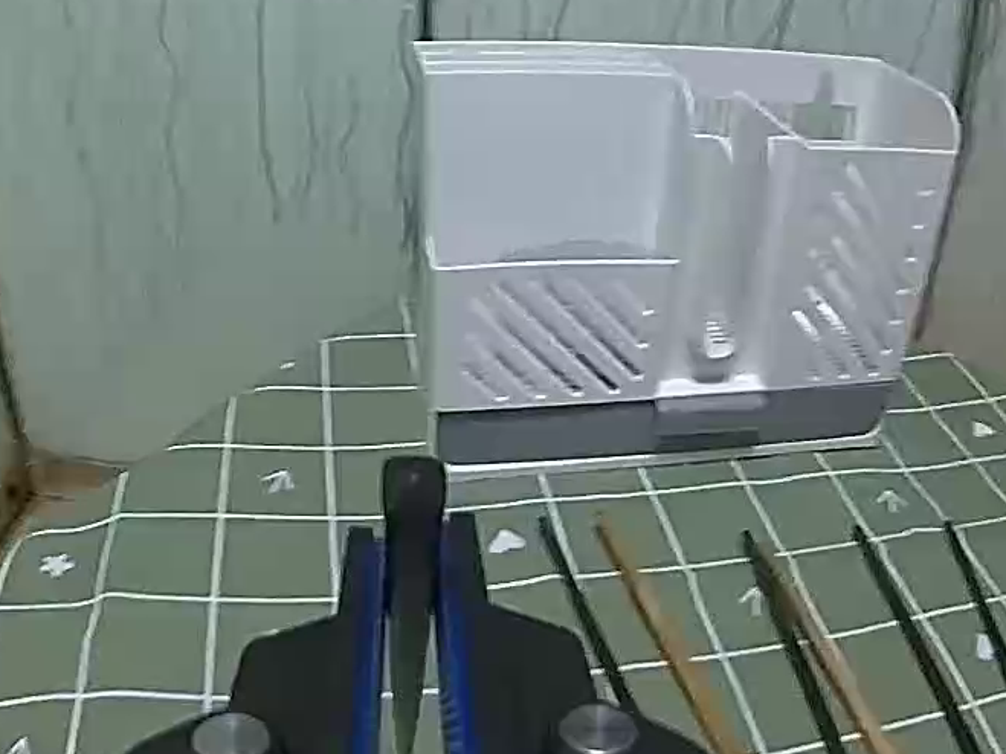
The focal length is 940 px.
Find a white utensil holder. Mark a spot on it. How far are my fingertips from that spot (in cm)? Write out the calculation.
Where the fingertips would meet: at (398, 574), depth ~ 13.1 cm
White utensil holder: at (669, 246), depth ~ 39.4 cm
Ahead = object depth - fingertip depth = 39.4 - 13.1 = 26.3 cm
Right of the fingertips ~ 11.6 cm
Down from the fingertips ~ -7.1 cm
Distance = sqrt(ahead**2 + right**2 + down**2) = sqrt(26.3**2 + 11.6**2 + (-7.1)**2) = 29.6 cm
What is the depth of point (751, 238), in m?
0.39
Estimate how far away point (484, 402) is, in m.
0.41
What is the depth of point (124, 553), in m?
0.38
